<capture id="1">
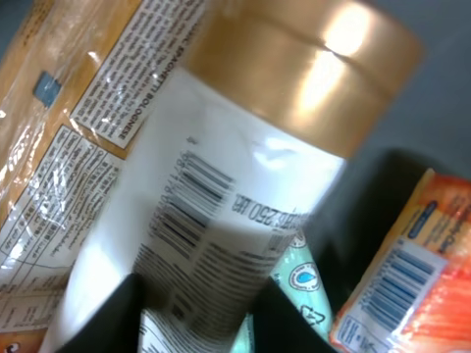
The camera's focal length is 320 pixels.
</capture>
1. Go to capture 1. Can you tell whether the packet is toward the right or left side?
right
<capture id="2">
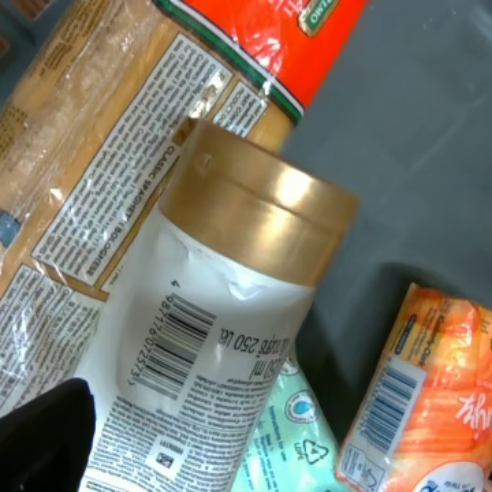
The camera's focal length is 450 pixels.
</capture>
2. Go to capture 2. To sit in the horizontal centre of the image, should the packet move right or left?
left
